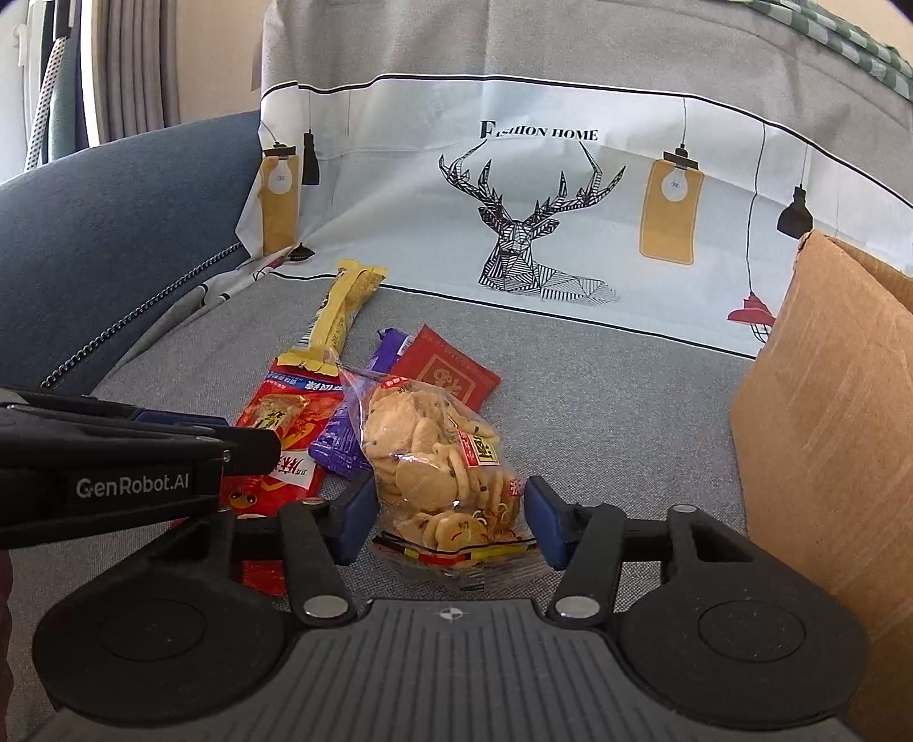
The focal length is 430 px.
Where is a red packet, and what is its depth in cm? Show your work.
Pixel: (432, 362)
Opposite edges: (408, 349), (482, 401)
Size in pixels = sqrt((482 - 408)**2 + (401 - 349)**2) = 90 px
Physical size ~ 4.9 cm
Depth = focal length * physical size / size in pixels = 430 * 4.9 / 90 = 23.4 cm
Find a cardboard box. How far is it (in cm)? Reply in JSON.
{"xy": [816, 434], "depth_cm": 12.4}
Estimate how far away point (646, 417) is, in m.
0.230
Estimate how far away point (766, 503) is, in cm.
15.1
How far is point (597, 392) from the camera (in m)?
0.247
